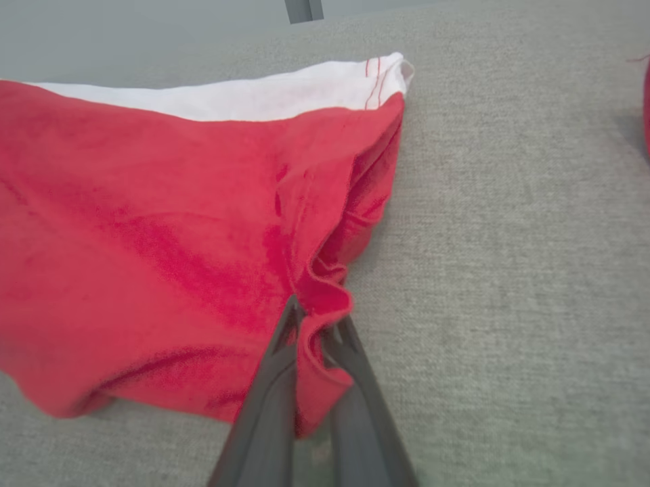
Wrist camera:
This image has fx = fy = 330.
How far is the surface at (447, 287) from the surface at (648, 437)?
5.9 cm

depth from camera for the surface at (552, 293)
Roughly 9.9 cm.

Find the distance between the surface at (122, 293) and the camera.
Somewhere near 11.0 cm.

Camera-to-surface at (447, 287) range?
I'd estimate 10.5 cm.

